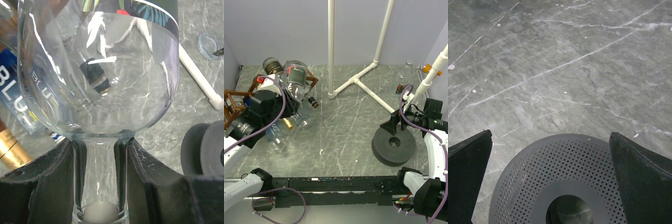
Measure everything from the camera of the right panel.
**What's the approach distance from the fingertips to the grey perforated spool at (566,182) (centimeters)? Answer in a sentence.**
The forward distance from the fingertips along the gripper's axis to the grey perforated spool at (566,182) is 0.8 centimetres.

**Quick one: lateral offset from the jaws to the grey perforated spool at (566,182) (centimeters)? Answer in a sentence.**
The lateral move that lines the hand up with the grey perforated spool at (566,182) is 1.7 centimetres to the right.

